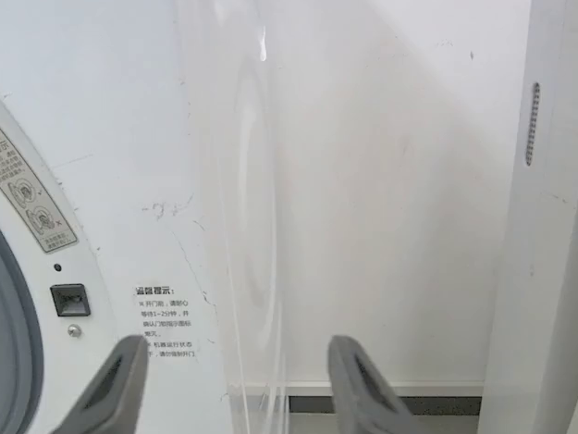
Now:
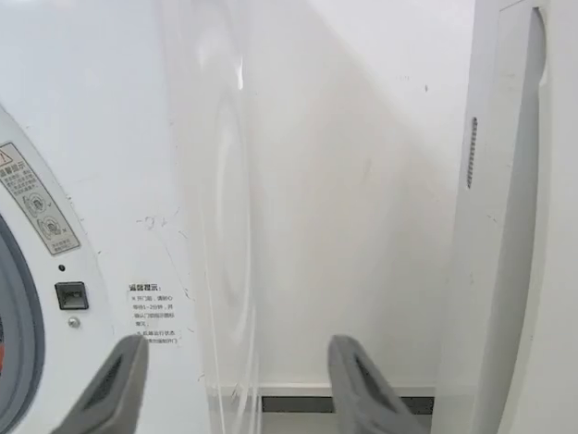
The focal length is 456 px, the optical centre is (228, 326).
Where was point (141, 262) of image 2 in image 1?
[148, 259]
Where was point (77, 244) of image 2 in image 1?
[73, 240]
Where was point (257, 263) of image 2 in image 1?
[283, 254]
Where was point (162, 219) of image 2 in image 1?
[173, 206]
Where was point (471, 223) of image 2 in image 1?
[531, 205]
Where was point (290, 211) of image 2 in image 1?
[319, 197]
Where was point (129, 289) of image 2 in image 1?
[135, 292]
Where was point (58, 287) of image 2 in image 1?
[55, 290]
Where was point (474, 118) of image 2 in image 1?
[536, 84]
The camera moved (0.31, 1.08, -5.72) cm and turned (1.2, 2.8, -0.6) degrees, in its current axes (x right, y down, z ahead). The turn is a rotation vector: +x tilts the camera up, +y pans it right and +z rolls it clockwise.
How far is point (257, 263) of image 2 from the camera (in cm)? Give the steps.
Same point in image 1: (283, 254)
Lens distortion: small
Without the rotation = (283, 254) rotated by (-1.2, -2.8, 0.6) degrees = (261, 265)
Shift in x = 261 − 257 = 4 px, too small to triangulate
Depth by eye ≈ 83.8 cm
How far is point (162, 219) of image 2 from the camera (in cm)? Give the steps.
Same point in image 1: (173, 206)
Lens distortion: small
Without the rotation = (173, 206) rotated by (-1.2, -2.8, 0.6) degrees = (152, 215)
Shift in x = 152 − 162 = -10 px
Pixels from centre = 152 − 228 = -76 px
Depth = (focal length × move right − pixels from centre × move ahead) ÷ shift = (456 × 0.31 − (-76) × (-5.72)) ÷ (-10) = (141.36 − 434.72) ÷ (-10) = -293.36 ÷ (-10) = 29.3 cm
